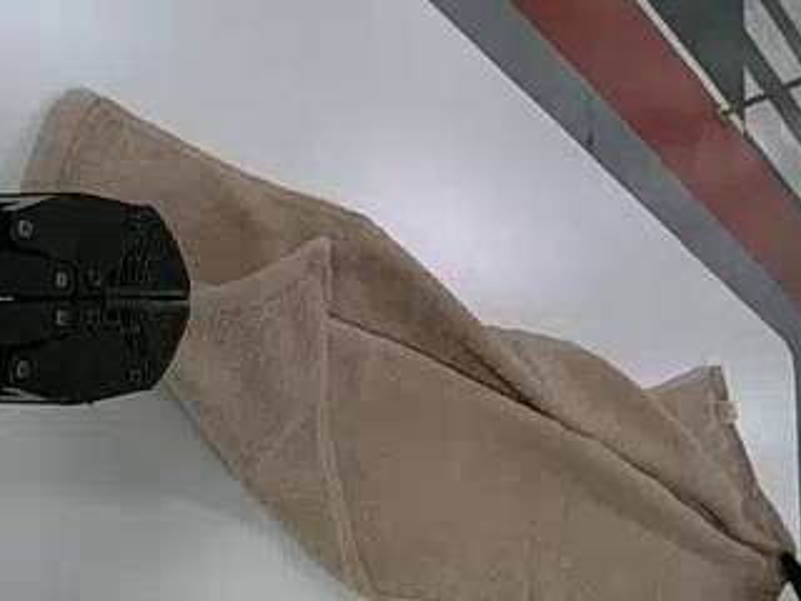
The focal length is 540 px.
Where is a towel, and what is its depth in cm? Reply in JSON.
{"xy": [464, 462], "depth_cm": 40.5}
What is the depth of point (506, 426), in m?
0.42
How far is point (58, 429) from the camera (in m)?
0.27
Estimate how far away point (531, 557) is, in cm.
42.5
